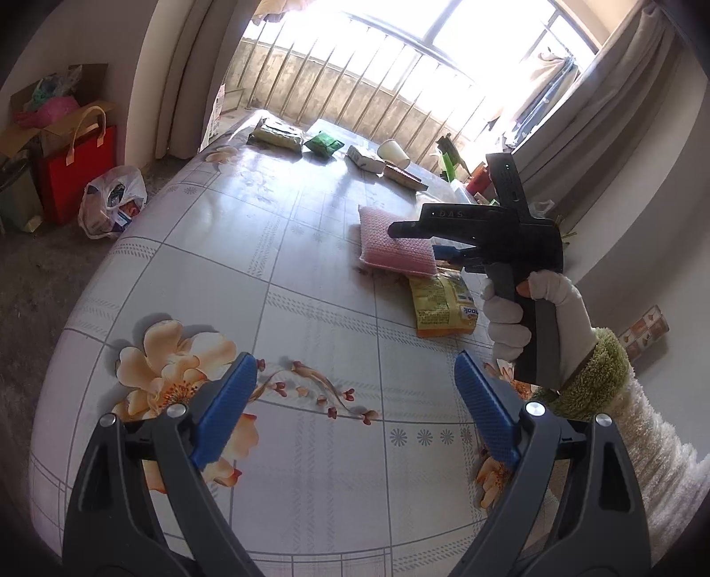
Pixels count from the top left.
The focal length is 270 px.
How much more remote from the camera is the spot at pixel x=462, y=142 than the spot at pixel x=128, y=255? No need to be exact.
70 inches
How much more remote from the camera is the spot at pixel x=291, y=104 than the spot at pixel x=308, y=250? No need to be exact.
60 inches
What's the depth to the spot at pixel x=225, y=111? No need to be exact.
60 inches
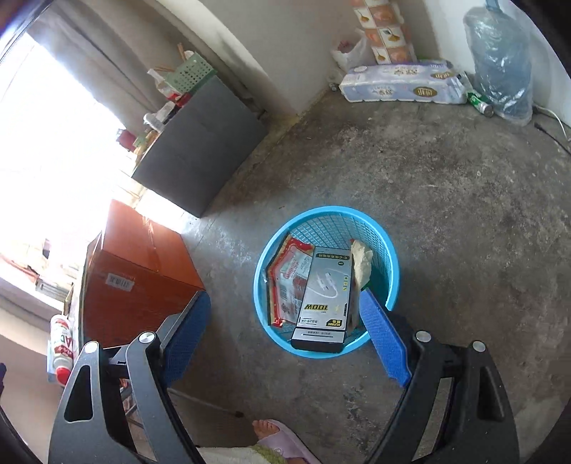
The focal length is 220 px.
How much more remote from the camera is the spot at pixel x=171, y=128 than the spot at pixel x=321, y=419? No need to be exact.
13 inches
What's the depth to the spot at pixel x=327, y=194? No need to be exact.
26 inches
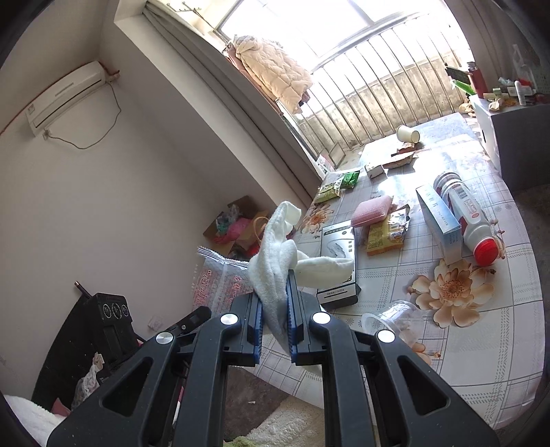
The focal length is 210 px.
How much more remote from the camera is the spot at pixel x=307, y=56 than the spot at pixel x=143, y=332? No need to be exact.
19 inches
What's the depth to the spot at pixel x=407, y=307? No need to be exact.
10 inches
